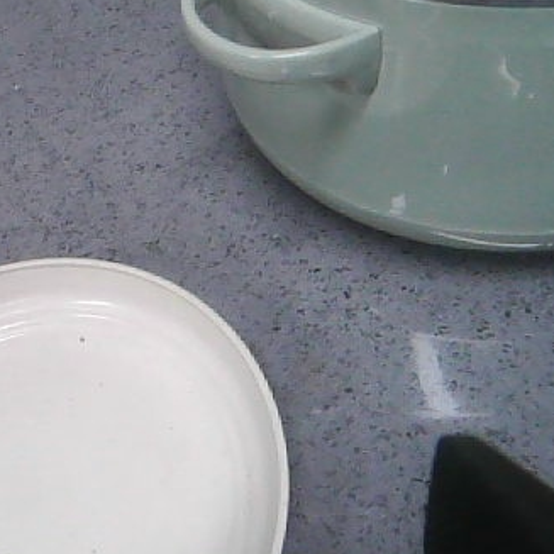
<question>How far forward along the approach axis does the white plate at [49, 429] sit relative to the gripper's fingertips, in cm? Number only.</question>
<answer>18.5</answer>
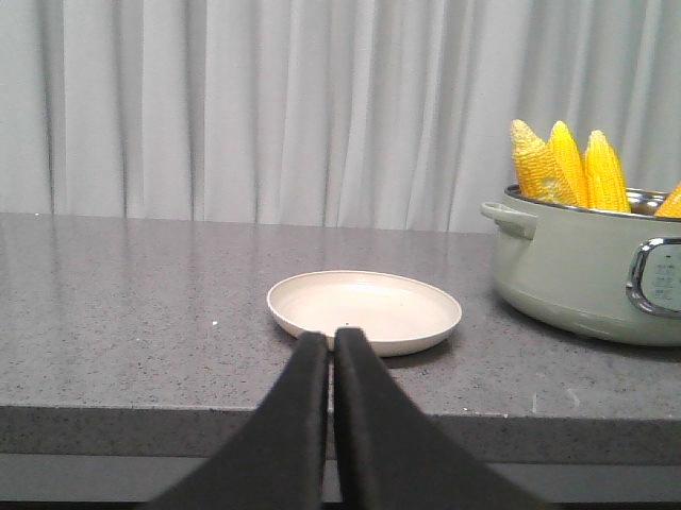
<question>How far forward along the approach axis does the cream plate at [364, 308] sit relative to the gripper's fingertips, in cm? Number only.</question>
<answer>39.2</answer>
